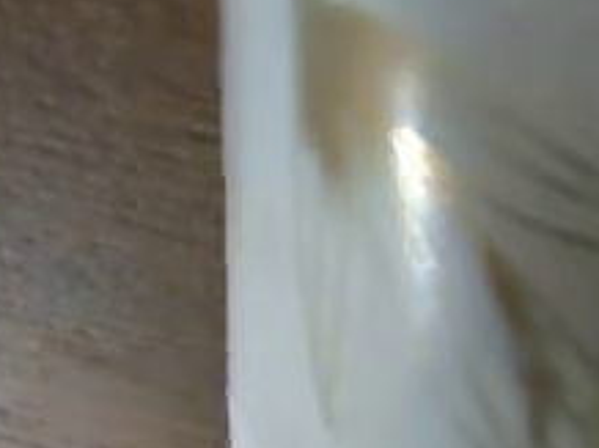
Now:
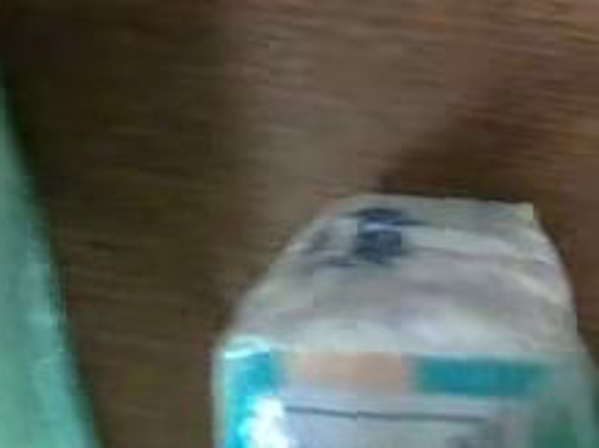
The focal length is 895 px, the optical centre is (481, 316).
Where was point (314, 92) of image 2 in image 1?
out of view
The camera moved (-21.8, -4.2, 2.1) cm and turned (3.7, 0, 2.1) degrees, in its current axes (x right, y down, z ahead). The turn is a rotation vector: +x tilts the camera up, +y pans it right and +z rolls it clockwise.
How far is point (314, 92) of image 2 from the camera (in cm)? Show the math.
Same point in image 1: out of view, so can't triangulate
Estimated depth ~ 10.6 cm
